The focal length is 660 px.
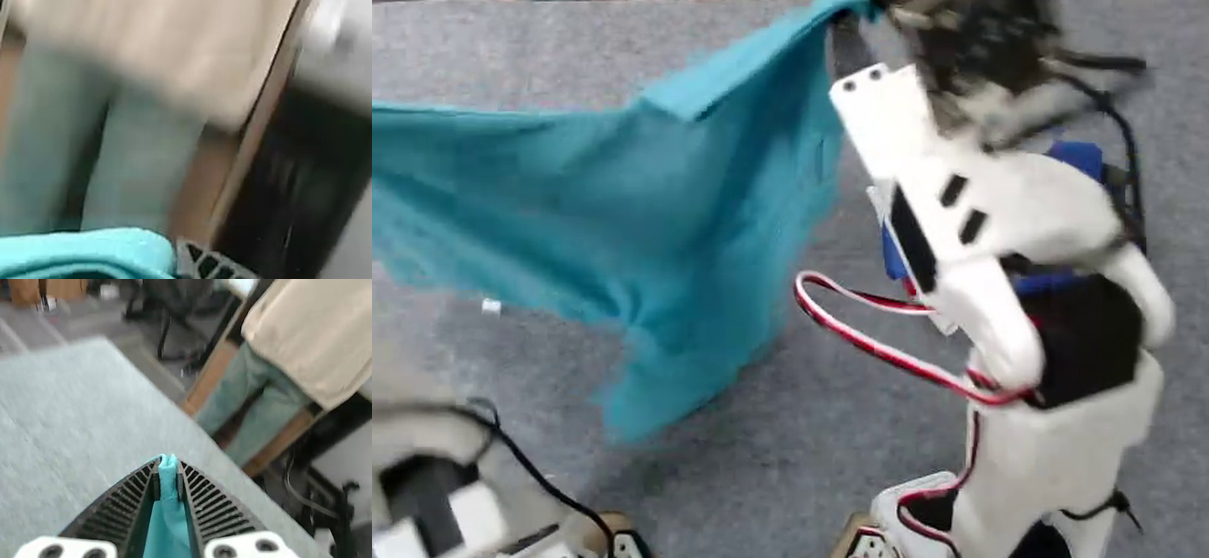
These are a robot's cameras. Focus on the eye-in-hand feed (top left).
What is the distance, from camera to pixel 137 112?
103.3cm

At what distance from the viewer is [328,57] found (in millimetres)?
1437

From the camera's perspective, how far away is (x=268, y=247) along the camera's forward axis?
1.69m

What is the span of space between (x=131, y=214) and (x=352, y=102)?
1.807 feet

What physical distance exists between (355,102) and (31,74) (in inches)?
26.69

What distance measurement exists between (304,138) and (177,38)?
0.66 meters

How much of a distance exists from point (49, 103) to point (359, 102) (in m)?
0.66

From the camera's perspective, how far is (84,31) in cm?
95.7

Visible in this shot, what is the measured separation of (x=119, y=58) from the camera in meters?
0.97

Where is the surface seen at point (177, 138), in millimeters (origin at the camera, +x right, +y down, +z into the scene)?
(-13, -1, 1052)

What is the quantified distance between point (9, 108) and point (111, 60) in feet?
0.76

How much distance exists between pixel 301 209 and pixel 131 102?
2.440 ft

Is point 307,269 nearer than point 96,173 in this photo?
No

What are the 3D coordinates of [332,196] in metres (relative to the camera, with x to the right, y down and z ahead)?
(0.358, 0.141, 1.606)

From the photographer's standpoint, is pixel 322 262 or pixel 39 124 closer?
pixel 39 124

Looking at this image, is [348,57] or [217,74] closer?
[217,74]

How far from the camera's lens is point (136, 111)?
103.3 cm

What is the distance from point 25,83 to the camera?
104.7cm

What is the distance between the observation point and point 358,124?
1.50 m

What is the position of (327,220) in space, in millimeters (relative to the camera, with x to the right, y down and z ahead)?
(354, 202, 1637)

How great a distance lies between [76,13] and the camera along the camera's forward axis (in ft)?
3.11
